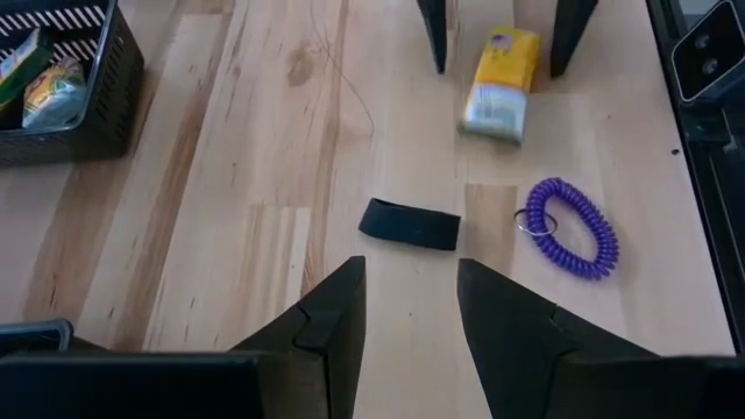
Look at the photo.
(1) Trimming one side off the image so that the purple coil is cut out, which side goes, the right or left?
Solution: right
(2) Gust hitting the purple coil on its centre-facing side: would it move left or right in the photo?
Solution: right
